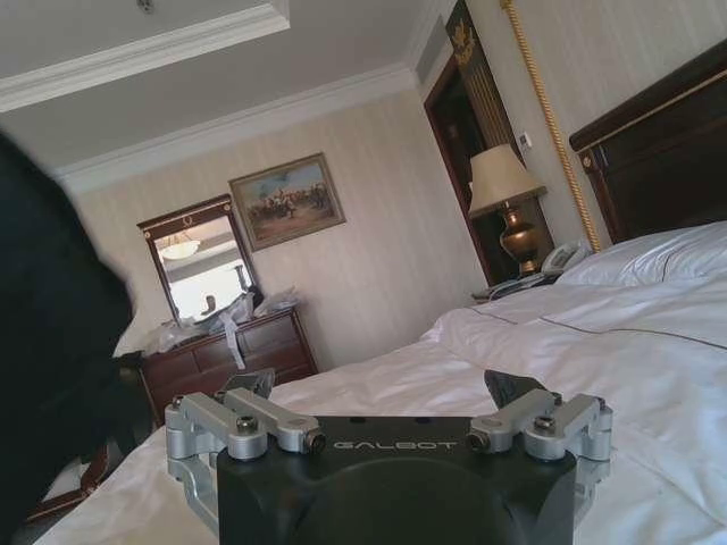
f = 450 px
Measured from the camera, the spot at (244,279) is 355 centimetres away.
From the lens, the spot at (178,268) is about 350 centimetres away.
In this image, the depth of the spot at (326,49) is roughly 314 centimetres.
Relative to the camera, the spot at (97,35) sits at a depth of 239 centimetres.
